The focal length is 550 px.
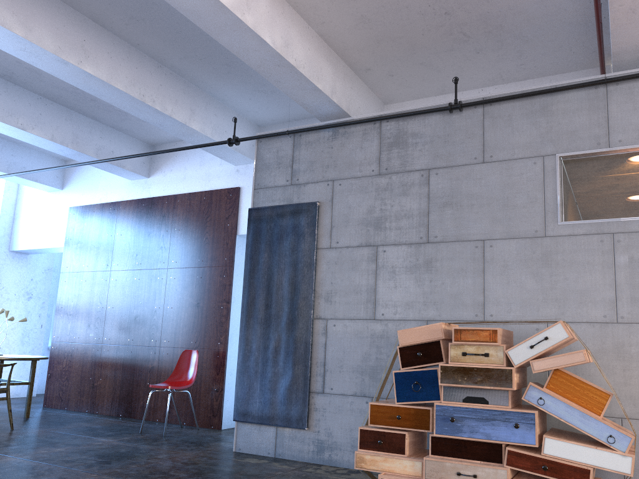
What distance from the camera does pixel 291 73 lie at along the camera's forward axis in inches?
195

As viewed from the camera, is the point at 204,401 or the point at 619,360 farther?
the point at 204,401

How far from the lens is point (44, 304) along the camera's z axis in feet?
33.2

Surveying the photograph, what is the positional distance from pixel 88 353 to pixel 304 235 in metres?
4.59

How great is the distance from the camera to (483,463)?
12.4 feet

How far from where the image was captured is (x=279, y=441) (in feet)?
17.5

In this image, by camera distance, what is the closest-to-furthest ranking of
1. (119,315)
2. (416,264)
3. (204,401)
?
1. (416,264)
2. (204,401)
3. (119,315)

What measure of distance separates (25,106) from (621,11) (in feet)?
20.9

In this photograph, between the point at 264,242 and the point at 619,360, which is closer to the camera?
the point at 619,360

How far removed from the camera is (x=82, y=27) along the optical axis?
16.6 feet

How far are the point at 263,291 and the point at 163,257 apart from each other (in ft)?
9.14

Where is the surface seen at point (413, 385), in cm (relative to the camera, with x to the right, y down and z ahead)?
(53, 100, 412)

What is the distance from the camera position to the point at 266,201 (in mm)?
5900

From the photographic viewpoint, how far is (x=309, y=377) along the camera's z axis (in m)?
5.28

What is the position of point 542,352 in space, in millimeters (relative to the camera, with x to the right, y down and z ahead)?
(1323, 670, 3662)

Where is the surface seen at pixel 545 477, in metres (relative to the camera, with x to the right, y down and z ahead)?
(1.38, 1.54, 3.76)

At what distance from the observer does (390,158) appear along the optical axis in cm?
531

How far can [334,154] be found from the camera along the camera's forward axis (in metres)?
5.61

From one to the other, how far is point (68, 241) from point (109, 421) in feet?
10.5

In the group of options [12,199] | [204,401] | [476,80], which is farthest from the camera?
[12,199]

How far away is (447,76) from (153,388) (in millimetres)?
5483

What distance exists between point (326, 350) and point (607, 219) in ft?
8.84

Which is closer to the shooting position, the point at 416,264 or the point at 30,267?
the point at 416,264
